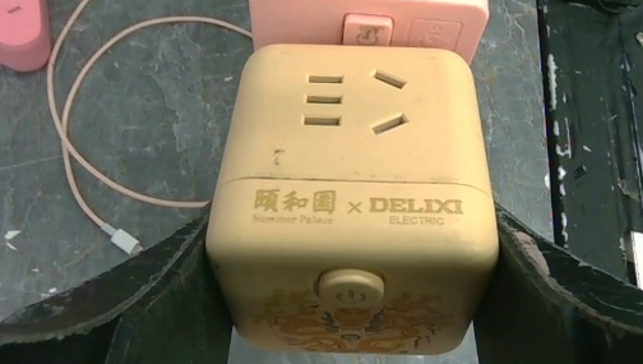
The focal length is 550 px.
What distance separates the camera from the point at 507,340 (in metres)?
0.098

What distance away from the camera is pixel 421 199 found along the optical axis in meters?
0.103

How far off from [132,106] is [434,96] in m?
0.291

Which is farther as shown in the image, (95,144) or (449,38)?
(95,144)

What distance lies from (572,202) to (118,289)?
338mm

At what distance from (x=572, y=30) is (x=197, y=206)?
30.6cm

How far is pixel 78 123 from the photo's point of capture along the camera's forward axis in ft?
1.178

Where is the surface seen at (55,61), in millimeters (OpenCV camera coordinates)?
(-175, -80, 371)

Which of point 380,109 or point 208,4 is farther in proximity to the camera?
point 208,4

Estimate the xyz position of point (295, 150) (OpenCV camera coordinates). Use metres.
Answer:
(-0.005, -0.006, 0.109)

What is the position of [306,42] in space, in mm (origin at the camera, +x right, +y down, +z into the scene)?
(-4, -35, 138)

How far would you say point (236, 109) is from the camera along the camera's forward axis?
0.119 m

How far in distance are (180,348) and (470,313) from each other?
5.8 cm

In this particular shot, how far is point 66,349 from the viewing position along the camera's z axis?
57 millimetres

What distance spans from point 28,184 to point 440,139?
30.8cm

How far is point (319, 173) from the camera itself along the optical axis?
106 mm

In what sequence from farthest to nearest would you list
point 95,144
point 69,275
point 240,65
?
point 240,65 → point 95,144 → point 69,275

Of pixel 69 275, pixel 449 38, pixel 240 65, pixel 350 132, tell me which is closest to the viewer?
pixel 350 132

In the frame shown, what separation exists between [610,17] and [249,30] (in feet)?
0.924

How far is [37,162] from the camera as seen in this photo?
1.145 feet

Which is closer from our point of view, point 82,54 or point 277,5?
point 277,5

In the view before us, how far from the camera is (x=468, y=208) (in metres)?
0.102

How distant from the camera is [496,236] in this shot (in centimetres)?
10.4
